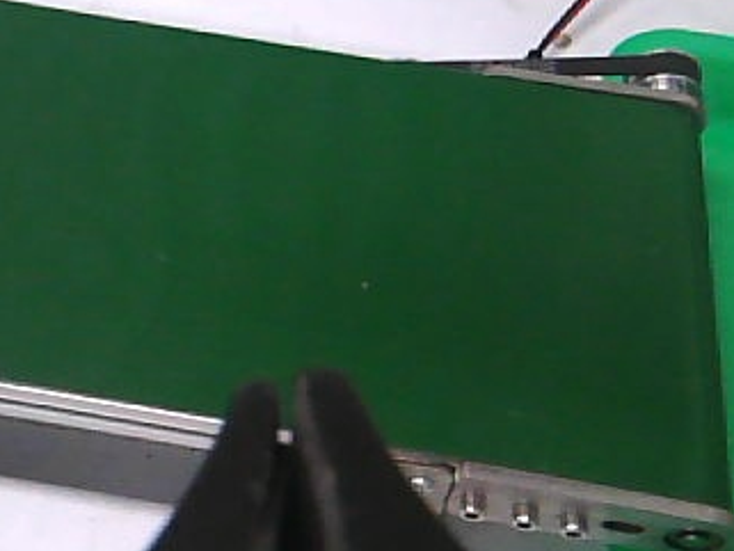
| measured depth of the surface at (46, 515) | 36.9 cm. |
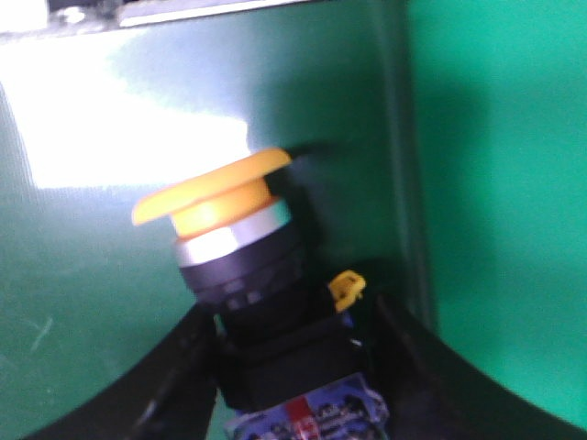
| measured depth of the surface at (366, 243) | 13.6 cm. |
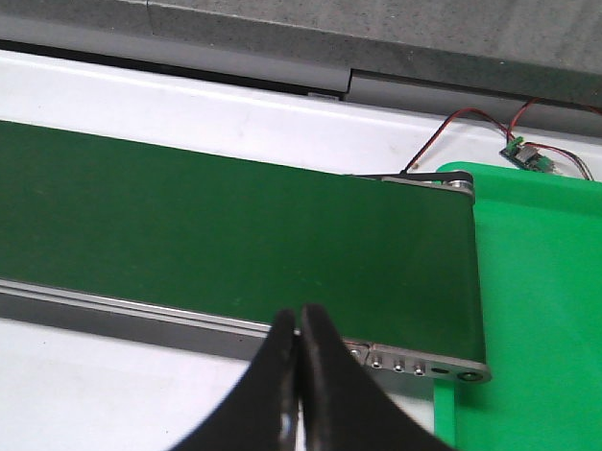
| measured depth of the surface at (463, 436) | 34.8 cm. |
